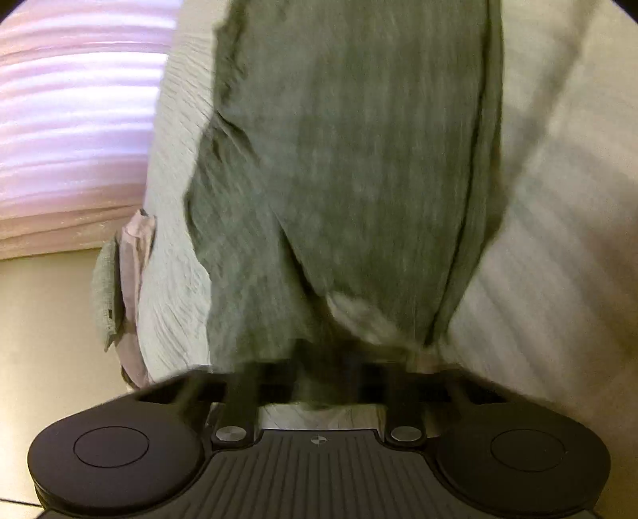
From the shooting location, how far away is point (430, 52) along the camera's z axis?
0.256 ft

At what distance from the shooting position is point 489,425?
54 millimetres

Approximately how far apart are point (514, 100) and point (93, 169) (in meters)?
1.992

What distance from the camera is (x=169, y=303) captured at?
2.013ft

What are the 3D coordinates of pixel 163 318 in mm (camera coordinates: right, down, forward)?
(-354, 94, 628)

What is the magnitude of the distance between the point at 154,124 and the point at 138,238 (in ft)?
1.454

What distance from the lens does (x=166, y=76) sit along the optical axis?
0.761 meters

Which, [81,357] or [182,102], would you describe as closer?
[182,102]

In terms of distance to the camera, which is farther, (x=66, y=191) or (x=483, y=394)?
(x=66, y=191)

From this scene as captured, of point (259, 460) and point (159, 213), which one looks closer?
point (259, 460)

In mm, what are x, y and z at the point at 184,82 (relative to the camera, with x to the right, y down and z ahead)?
(-287, -425, 502)

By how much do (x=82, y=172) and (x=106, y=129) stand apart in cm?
30.7

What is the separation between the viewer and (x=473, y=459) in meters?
0.045

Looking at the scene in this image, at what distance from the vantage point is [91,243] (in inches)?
65.97

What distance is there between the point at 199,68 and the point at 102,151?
146.2 cm

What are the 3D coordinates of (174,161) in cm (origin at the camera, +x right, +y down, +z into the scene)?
(-31.5, -25.7, 57.7)

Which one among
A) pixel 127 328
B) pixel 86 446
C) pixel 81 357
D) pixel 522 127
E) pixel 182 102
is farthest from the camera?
pixel 81 357

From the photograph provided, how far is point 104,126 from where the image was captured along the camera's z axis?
1.220m

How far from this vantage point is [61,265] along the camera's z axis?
155.0 cm

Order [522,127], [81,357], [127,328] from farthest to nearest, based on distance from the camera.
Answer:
[81,357]
[127,328]
[522,127]

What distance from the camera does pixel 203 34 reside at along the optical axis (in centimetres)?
37.9

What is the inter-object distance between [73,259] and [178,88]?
5.953 feet

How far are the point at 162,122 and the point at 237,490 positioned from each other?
980mm
